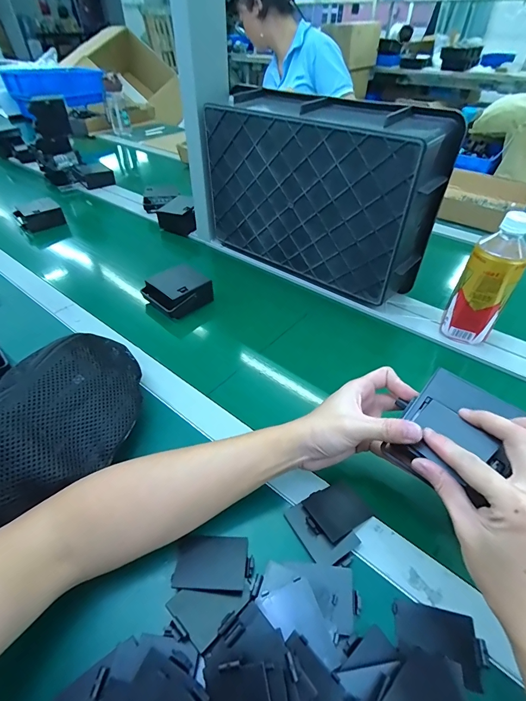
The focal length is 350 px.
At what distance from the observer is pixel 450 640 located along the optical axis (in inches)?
10.85

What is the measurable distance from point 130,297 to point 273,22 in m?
1.148

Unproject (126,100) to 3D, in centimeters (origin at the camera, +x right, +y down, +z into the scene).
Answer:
(-60.3, -110.1, 154.5)

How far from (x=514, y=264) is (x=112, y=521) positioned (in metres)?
0.528

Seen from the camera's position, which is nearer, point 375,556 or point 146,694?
point 146,694

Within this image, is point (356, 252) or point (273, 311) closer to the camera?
point (356, 252)

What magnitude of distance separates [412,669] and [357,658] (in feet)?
0.121

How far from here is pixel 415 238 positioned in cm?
53.5

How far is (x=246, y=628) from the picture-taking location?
26.3cm

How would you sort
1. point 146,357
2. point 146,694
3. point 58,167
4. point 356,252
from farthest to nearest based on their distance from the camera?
point 58,167 > point 356,252 > point 146,357 > point 146,694

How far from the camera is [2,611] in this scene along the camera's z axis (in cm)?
23.3

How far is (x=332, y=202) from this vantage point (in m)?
0.533

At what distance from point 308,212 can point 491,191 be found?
72.0cm

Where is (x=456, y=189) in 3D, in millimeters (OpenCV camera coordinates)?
(543, -452, 986)

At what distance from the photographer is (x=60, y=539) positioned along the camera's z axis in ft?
0.856

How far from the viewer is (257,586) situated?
291 millimetres

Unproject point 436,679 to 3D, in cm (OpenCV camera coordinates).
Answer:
(11.9, 22.7, 24.1)

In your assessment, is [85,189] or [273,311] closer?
[273,311]

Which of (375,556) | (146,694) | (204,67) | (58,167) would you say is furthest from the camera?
(58,167)

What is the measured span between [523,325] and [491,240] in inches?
33.88

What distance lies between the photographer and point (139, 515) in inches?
11.44

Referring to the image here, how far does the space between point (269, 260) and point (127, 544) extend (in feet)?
1.725

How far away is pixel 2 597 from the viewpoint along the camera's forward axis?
0.234 meters
